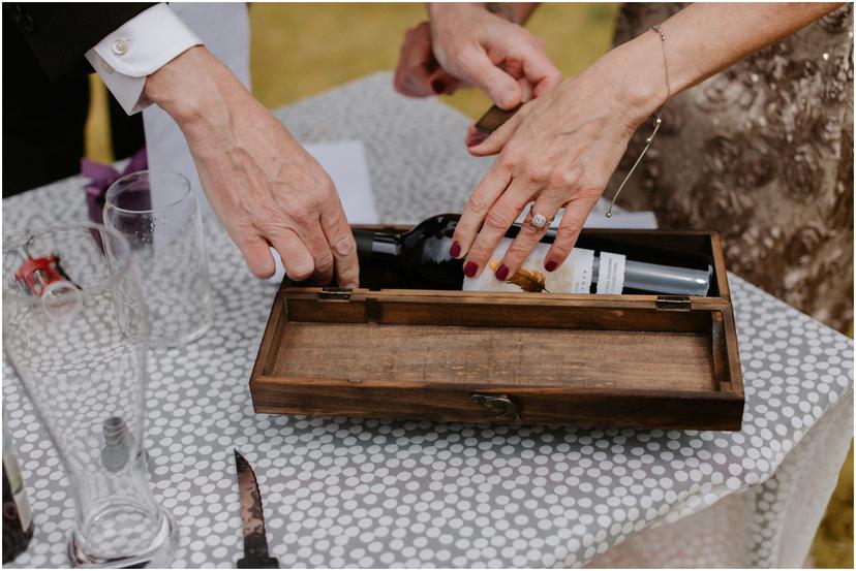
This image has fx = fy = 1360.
Which measures more along its longest side: the dark wine bottle @ x=447, y=273 or the glass tumbler @ x=164, y=251?
Answer:
The dark wine bottle.
which is nearer, the open wooden box lid or the purple ribbon
Answer:
The open wooden box lid.
Not the length, the width: how wide is the dark wine bottle @ x=447, y=273?
Answer:
About 63 mm.
What does the open wooden box lid measure lengthwise?
Answer:
About 329 mm.
